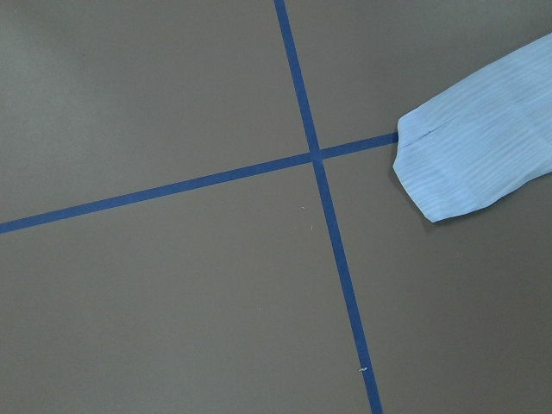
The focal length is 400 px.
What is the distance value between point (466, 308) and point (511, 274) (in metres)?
0.053

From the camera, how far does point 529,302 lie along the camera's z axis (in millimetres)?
366

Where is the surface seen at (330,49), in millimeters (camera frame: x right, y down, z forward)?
(54, -160, 402)

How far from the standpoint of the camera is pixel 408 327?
0.370 metres

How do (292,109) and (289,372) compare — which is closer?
(289,372)

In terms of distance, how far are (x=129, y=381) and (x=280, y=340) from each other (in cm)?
14.8

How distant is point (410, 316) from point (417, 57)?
252 mm

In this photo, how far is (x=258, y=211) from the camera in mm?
388

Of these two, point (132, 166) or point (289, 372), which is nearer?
point (289, 372)

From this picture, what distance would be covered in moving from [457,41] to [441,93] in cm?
5.7

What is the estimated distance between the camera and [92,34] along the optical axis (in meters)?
0.417

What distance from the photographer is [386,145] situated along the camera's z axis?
38.9 centimetres

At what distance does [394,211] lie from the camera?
0.382 metres

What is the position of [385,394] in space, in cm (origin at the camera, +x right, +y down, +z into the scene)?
(9.9, 16.9, 36.5)

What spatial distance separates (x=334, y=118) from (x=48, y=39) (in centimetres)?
31.0

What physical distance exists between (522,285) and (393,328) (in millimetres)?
125

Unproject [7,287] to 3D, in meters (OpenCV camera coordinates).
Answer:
(-0.266, 0.077, 0.394)

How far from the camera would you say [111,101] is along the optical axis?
1.339ft

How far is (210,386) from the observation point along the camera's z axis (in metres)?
0.374

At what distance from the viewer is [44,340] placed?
387 mm

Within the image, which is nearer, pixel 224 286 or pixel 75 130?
pixel 224 286
